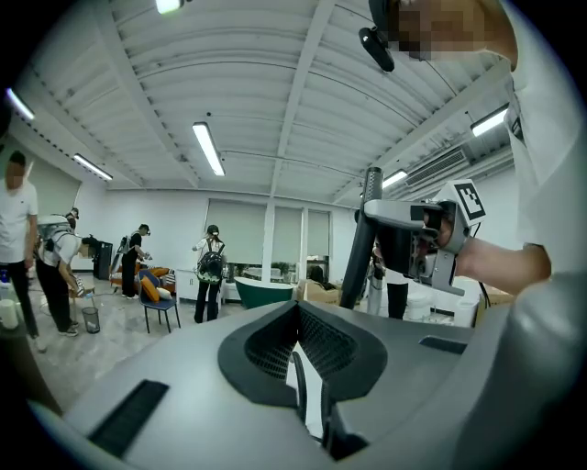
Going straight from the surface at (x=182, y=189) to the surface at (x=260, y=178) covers 2.275 m.
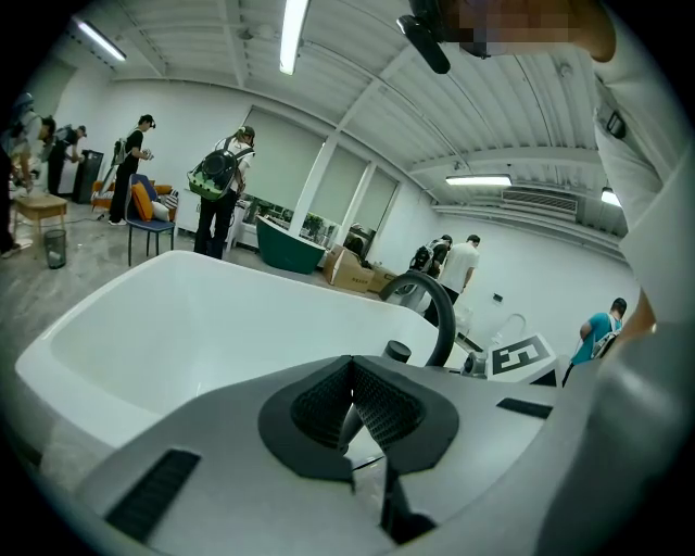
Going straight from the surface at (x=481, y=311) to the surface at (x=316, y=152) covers 4.550 m.
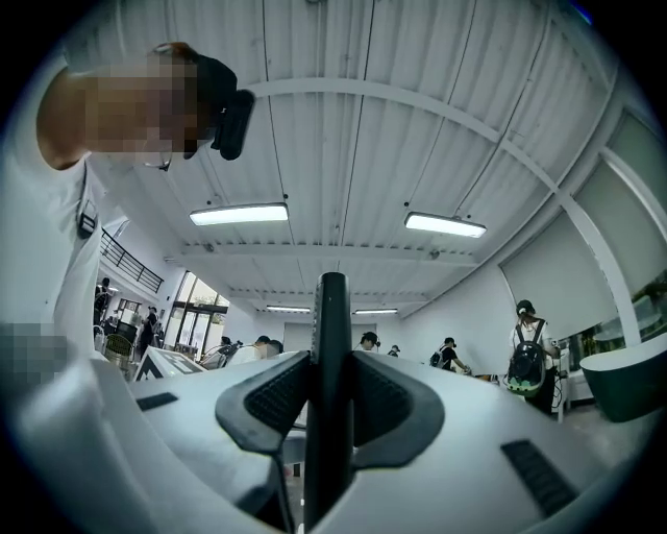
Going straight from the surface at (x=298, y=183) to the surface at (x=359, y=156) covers 0.667 m.
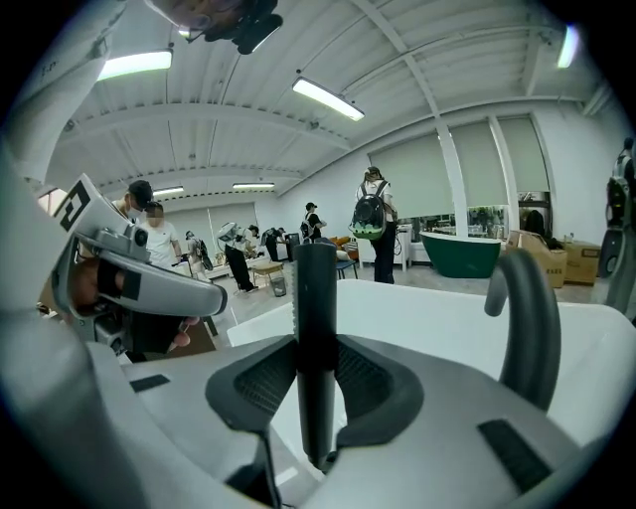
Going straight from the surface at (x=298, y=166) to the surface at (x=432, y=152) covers 3.394 m.
